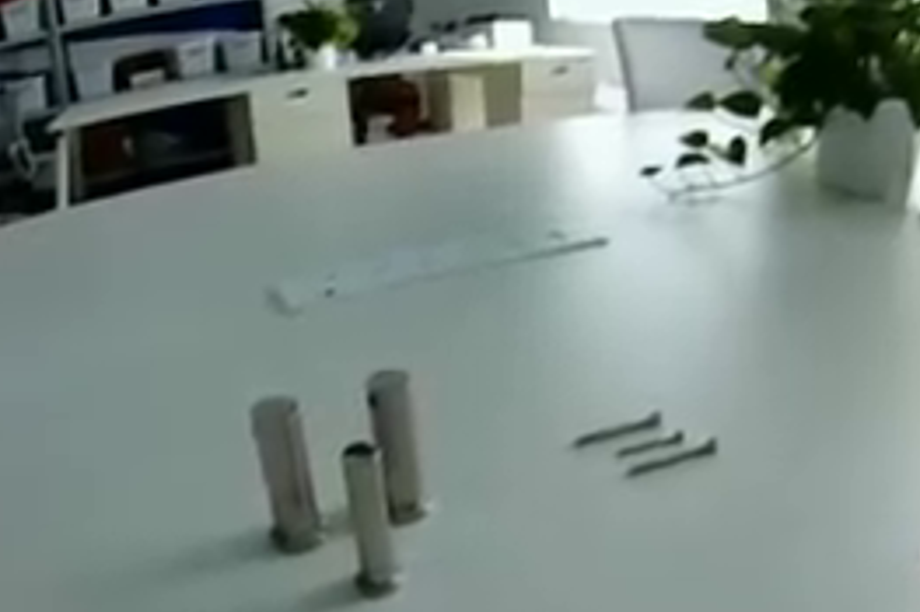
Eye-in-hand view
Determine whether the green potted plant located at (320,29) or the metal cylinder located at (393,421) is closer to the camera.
The metal cylinder.

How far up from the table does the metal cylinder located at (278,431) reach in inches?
~2.5 inches.

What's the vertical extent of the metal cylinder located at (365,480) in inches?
~2.3 inches.

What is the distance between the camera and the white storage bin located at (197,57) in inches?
~179.0 inches.

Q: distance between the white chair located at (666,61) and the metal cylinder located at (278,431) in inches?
~66.4 inches.

